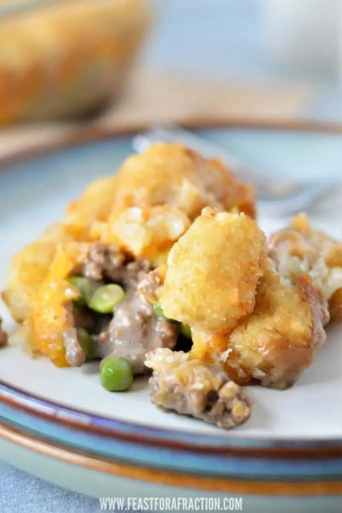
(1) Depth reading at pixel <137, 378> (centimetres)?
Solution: 23.4cm.
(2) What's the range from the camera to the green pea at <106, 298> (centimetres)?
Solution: 24.4cm.
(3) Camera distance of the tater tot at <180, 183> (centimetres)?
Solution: 26.6cm.
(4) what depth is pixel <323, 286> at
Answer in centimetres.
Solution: 24.8cm.
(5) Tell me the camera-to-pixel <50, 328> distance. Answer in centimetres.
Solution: 24.1cm.
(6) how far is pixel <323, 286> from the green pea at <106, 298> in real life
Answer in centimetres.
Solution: 4.9cm.
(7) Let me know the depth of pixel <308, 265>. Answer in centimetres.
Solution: 25.0cm.
